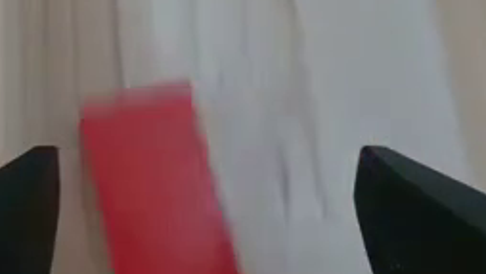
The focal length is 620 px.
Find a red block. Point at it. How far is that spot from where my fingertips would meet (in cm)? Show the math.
Where the fingertips would meet: at (214, 175), depth ≈ 10.9 cm
Red block: at (142, 140), depth ≈ 15.8 cm
Ahead = object depth - fingertip depth = 15.8 - 10.9 = 4.9 cm
Right of the fingertips ≈ -1.3 cm
Down from the fingertips ≈ 0.0 cm
Distance = √(ahead² + right² + down²) = √(4.9² + (-1.3)² + 0.0²) = 5.1 cm
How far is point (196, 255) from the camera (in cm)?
15.0
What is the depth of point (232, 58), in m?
0.182
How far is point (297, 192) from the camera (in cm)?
17.1
